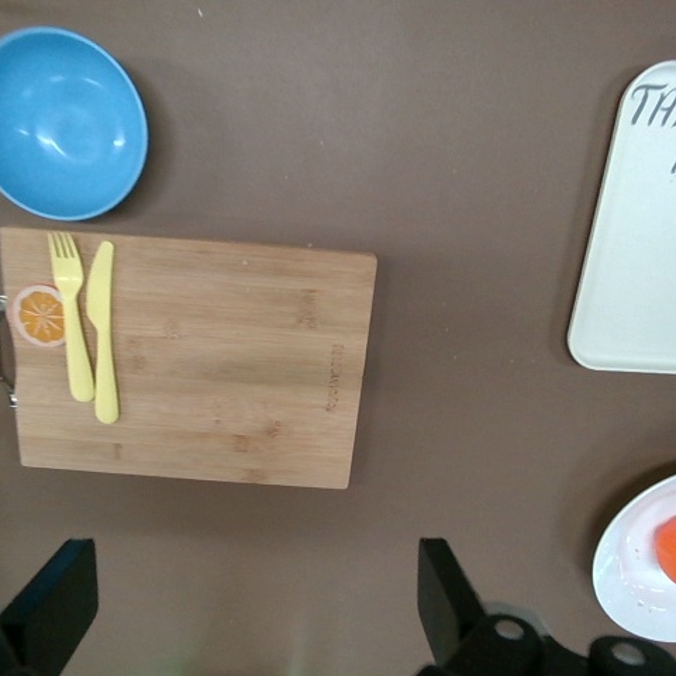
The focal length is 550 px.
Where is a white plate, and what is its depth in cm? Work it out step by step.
Location: (656, 310)
Edges: (653, 68), (653, 371)
Apparent span = 371 - 68 = 303 px
Real span: about 26.8 cm
Depth = focal length * real span / apparent span = 550 * 26.8 / 303 = 48.6 cm
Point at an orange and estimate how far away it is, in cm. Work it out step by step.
Location: (37, 317)
Edges: (38, 285), (38, 345)
Apparent span = 345 - 285 = 60 px
Real span: about 5.6 cm
Depth = focal length * real span / apparent span = 550 * 5.6 / 60 = 51.3 cm
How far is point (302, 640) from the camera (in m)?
0.628
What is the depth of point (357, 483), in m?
0.563
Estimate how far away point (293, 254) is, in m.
0.475
